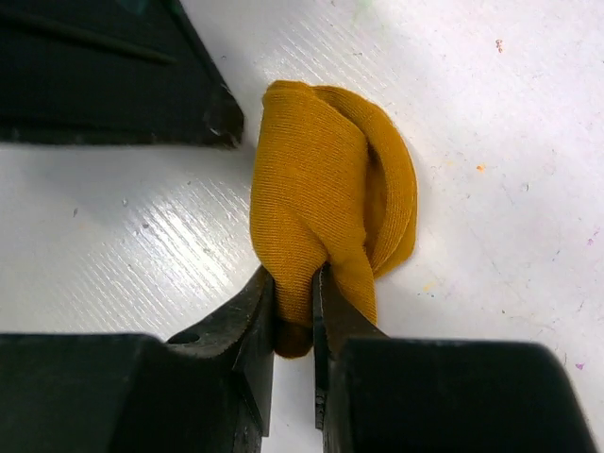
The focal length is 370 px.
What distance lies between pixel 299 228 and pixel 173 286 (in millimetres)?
79

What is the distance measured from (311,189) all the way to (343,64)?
7.6 centimetres

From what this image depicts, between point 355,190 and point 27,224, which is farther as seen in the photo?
point 27,224

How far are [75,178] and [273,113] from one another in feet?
0.351

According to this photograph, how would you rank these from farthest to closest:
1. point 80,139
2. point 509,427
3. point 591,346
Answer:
point 591,346 → point 80,139 → point 509,427

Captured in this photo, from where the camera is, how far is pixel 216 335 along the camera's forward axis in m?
0.077

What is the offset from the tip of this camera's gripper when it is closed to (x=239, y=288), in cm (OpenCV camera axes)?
(-2.6, 1.0, 1.7)

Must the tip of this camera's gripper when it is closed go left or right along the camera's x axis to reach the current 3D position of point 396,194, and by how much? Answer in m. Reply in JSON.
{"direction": "right", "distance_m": 0.038}

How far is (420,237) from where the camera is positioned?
0.164 meters

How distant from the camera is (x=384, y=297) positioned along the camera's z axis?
0.164 m

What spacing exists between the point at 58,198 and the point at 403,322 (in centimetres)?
16.7

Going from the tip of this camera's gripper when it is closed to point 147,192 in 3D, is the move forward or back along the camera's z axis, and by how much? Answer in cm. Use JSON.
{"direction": "forward", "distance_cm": 1.9}

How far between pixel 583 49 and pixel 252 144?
153mm

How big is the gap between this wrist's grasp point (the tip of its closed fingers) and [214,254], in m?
0.042

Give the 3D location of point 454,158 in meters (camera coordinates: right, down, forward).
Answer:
(0.064, -0.030, 0.164)

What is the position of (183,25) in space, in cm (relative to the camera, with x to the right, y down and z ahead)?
(-3.4, -5.4, 10.0)

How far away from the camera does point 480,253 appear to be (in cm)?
16.3

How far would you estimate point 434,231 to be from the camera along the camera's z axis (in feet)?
0.538

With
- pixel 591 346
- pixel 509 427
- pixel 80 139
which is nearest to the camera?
pixel 509 427

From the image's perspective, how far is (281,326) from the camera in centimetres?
12.6

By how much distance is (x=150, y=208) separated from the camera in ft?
0.553

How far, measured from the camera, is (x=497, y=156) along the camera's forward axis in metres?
0.164

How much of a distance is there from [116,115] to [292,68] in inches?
3.75

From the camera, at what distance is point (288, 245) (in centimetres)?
12.1

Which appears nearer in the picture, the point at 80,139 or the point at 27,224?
the point at 80,139

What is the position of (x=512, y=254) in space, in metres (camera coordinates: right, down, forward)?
(0.090, 0.013, 0.163)

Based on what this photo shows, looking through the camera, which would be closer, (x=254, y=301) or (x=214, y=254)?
(x=254, y=301)
